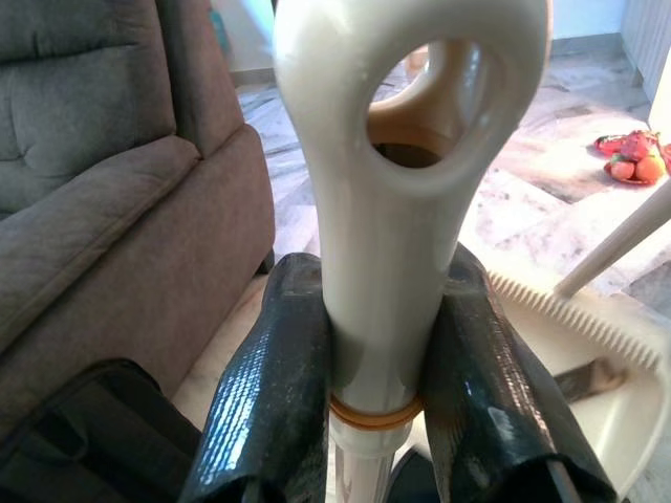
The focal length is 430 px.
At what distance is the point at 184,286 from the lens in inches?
34.61

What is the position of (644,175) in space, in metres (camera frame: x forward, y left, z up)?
(1.329, -0.945, 0.232)

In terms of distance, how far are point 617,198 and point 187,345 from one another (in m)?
1.300

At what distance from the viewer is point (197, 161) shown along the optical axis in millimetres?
923

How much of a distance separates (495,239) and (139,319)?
0.974 meters

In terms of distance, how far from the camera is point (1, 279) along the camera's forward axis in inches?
23.06

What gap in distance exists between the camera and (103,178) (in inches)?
30.54

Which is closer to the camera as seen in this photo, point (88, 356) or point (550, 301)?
point (550, 301)

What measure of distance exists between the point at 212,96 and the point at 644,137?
1290 mm

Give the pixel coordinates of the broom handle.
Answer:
[392, 199]

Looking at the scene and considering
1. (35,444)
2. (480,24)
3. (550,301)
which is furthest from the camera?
(35,444)

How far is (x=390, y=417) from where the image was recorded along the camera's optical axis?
0.084 m

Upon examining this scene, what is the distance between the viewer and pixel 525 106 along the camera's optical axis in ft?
0.245

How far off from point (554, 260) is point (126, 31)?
3.716ft

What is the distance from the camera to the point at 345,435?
0.313 ft

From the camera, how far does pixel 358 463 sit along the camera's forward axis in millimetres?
108

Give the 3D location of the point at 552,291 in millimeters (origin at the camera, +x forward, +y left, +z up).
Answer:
(413, -204, -40)

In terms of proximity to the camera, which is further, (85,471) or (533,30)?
(85,471)
